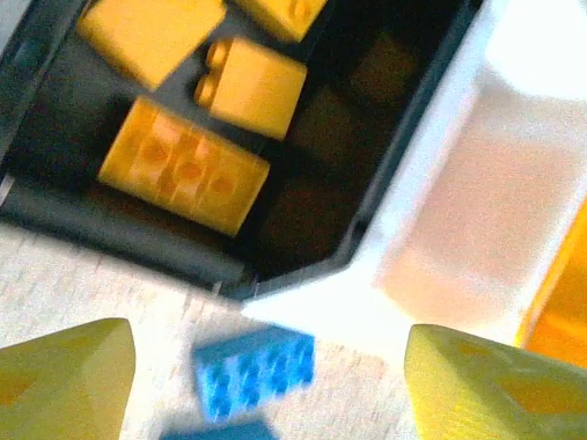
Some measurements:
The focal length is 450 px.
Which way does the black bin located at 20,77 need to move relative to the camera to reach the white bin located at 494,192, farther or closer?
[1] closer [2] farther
[2] farther
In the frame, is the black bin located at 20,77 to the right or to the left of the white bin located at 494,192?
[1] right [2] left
[2] left
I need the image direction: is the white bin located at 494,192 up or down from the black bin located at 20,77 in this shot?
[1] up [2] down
[2] down
